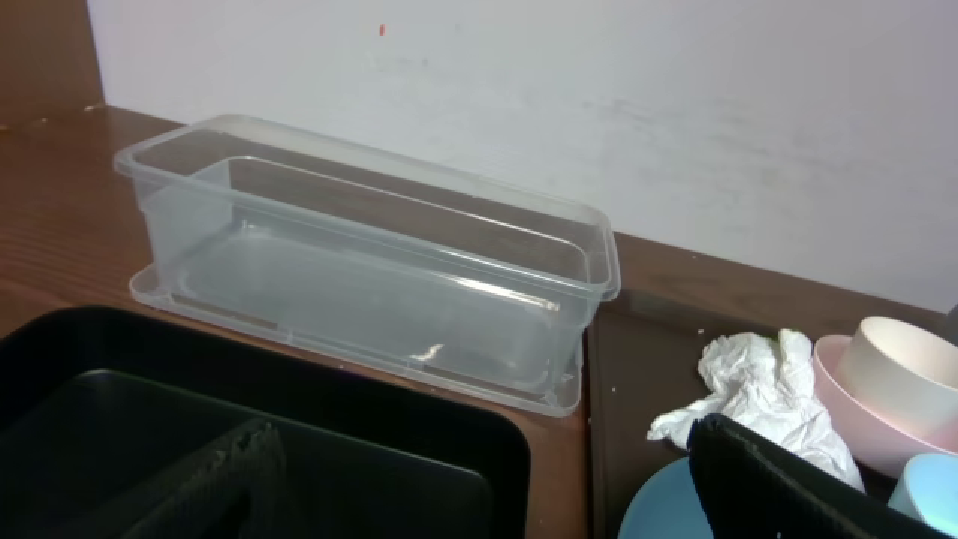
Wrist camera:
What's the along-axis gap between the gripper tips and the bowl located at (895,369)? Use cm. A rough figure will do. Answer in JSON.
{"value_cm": 18}

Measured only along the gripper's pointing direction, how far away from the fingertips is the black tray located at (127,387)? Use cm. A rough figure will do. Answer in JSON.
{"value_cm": 15}

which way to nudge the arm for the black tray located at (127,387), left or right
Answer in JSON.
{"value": "left"}

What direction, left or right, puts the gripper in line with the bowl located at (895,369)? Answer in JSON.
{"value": "right"}

